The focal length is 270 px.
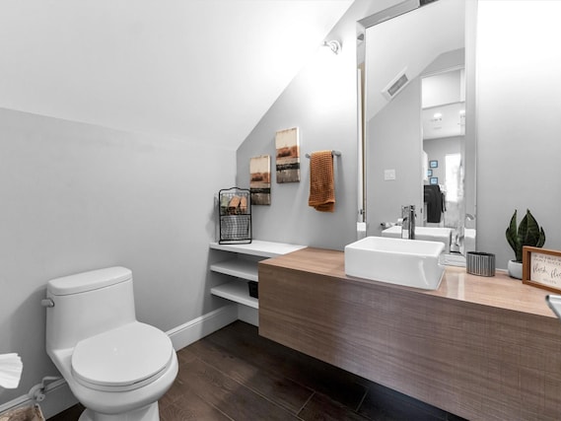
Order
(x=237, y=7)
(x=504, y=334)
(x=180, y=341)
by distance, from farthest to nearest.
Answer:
(x=180, y=341) → (x=237, y=7) → (x=504, y=334)

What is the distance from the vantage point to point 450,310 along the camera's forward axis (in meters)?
0.99

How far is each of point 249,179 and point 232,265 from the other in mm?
743

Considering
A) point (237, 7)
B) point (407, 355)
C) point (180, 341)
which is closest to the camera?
point (407, 355)

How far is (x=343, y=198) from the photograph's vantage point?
6.06ft

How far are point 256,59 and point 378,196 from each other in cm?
123

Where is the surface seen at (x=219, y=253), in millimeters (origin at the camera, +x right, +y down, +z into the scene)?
(-527, 374, 2345)

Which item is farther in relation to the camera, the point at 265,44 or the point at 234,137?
the point at 234,137

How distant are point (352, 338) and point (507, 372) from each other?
1.78 feet

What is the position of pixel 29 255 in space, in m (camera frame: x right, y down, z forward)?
(-1.28, 0.23, 1.40)

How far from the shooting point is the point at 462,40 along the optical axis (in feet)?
4.50

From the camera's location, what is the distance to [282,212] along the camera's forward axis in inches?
85.4

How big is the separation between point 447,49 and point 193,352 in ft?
8.15

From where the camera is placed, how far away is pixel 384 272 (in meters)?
1.16

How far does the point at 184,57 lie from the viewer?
162cm

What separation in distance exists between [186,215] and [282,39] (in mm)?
1413

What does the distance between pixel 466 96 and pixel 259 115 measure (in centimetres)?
143

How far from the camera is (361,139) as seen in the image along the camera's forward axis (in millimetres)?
1753

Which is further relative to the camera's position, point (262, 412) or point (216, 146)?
point (216, 146)

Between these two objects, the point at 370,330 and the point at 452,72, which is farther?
the point at 452,72

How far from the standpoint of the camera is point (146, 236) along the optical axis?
1864 mm

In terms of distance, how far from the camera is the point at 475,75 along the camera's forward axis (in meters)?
1.35

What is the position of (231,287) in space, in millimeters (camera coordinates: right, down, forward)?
(-415, 647, 2287)
